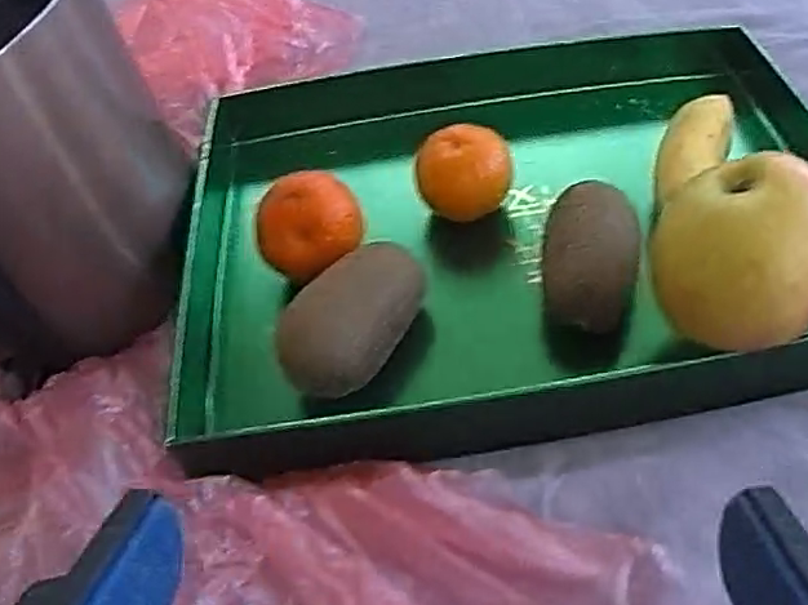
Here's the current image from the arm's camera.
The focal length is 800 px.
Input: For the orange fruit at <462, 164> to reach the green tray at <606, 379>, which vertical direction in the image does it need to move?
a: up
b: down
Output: b: down
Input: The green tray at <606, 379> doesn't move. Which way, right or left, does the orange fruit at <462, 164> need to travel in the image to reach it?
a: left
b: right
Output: b: right
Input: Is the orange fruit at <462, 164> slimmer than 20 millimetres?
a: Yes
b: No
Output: b: No
